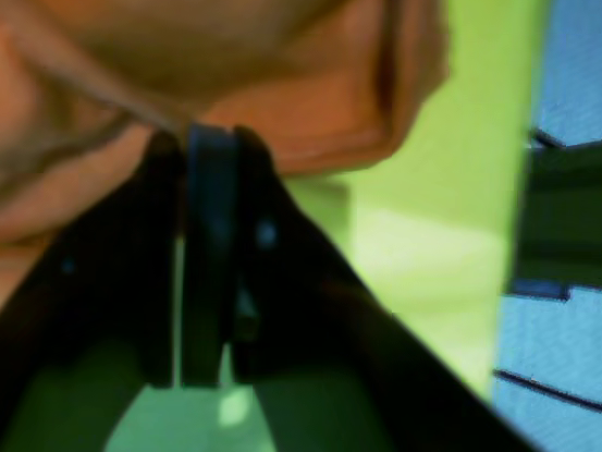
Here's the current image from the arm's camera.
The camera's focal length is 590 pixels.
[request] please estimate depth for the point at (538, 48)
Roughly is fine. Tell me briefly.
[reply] It's roughly 142 millimetres from the lens.
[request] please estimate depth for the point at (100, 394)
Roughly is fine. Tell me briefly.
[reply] It's roughly 82 millimetres from the lens.
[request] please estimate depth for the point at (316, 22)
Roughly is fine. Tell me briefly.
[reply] It's roughly 124 millimetres from the lens.
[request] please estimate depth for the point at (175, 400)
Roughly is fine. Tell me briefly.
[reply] It's roughly 116 millimetres from the lens.
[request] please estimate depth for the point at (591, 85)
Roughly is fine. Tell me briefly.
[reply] It's roughly 924 millimetres from the lens.
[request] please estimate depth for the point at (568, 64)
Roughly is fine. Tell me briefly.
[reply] It's roughly 915 millimetres from the lens.
